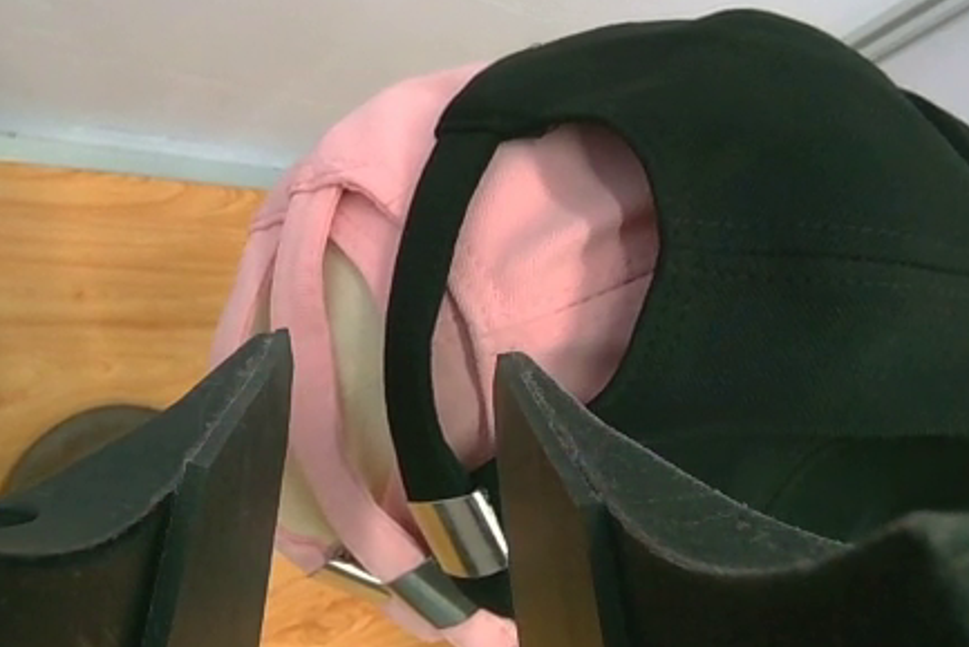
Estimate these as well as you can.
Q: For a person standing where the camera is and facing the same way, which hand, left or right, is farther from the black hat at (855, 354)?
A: Left.
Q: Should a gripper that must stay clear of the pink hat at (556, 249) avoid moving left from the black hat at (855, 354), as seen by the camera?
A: Yes.
